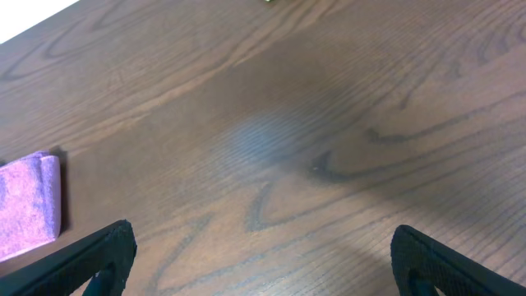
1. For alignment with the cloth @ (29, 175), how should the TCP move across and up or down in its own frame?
It's 30.9 centimeters to the left and 11.0 centimeters down.
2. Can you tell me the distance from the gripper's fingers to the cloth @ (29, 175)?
Close to 40.0 centimeters.
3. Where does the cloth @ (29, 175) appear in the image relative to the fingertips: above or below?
The cloth @ (29, 175) appears above the fingertips in the image.
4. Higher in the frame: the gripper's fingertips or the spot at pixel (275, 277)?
In the frame, the gripper's fingertips appear higher than the spot at pixel (275, 277).
